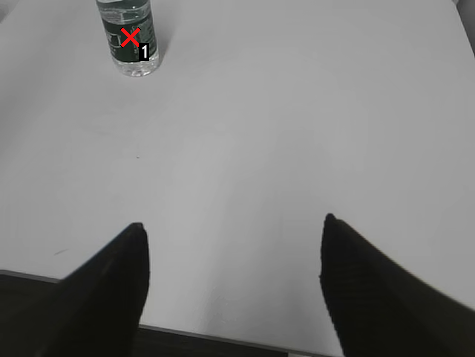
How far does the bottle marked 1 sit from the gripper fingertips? 35.7 cm.
